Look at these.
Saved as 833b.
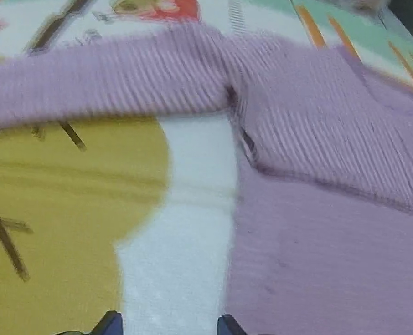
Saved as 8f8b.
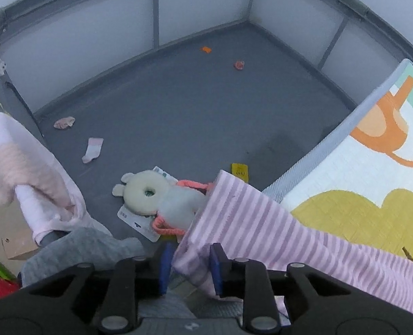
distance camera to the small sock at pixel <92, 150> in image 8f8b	101.0cm.
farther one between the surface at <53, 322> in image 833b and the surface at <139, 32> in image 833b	The surface at <139, 32> in image 833b.
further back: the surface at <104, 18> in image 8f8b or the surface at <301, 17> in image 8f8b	The surface at <301, 17> in image 8f8b.
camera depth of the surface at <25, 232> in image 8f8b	68.6cm.
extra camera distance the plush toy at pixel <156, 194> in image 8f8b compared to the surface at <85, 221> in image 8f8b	53.1cm.
